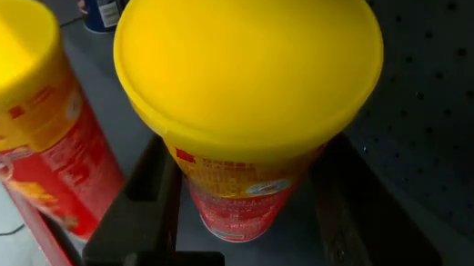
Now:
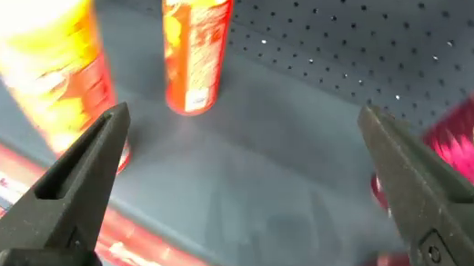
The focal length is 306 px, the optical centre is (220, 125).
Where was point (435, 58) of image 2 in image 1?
out of view
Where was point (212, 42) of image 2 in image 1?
hidden
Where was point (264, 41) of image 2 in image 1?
hidden
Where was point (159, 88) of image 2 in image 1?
hidden
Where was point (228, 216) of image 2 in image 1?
out of view
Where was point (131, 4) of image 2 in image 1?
hidden
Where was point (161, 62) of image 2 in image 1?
hidden
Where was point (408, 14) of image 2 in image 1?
out of view
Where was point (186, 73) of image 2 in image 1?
hidden
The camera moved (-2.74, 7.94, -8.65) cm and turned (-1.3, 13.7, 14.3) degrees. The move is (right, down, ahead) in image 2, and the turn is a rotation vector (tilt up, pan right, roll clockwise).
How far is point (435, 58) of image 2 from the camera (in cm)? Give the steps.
Match in image 1: out of view, so can't triangulate
Depth by eye: about 38.5 cm
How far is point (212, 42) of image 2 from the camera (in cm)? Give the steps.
Match in image 1: hidden, so can't triangulate
Depth by eye: about 31.4 cm
